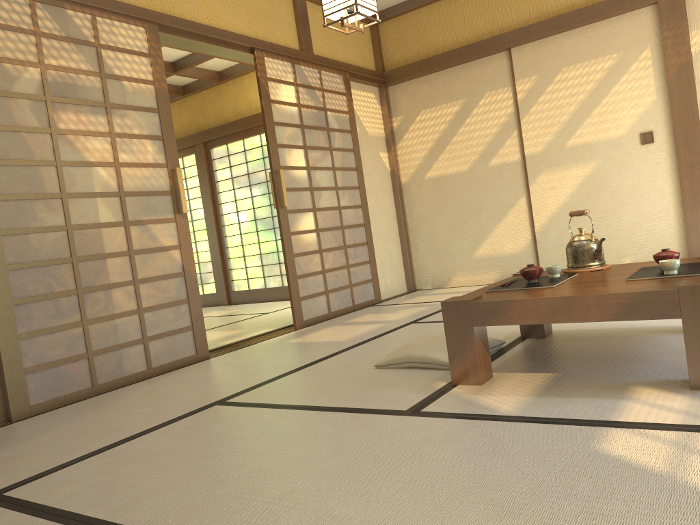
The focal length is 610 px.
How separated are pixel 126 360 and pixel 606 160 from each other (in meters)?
4.31

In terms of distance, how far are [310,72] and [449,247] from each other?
7.54ft

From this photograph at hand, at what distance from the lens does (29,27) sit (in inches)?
130

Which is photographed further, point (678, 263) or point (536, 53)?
point (536, 53)

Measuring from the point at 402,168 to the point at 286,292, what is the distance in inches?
88.6

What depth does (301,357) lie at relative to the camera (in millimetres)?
3625

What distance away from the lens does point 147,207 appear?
3837 mm

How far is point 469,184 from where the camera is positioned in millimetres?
6180

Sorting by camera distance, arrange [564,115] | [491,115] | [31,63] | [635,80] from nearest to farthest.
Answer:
[31,63]
[635,80]
[564,115]
[491,115]

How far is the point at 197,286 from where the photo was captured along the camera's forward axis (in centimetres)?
409

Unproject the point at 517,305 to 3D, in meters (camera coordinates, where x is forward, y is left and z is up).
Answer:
(2.32, -0.64, -0.17)

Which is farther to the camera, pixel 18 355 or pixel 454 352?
pixel 18 355

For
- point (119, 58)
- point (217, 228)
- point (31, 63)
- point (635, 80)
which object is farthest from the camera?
point (217, 228)

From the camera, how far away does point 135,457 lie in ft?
7.08

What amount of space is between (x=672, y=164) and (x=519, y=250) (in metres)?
1.53

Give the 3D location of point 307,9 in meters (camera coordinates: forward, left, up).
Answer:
(5.52, 0.39, 2.30)

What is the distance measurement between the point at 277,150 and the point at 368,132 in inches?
64.5

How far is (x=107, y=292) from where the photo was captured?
11.6 ft

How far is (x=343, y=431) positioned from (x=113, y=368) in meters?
1.96

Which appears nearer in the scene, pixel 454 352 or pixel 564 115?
pixel 454 352

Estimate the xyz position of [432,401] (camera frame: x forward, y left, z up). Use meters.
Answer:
(2.32, -0.31, -0.53)

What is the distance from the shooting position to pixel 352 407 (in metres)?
2.39

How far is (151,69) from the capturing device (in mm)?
3961
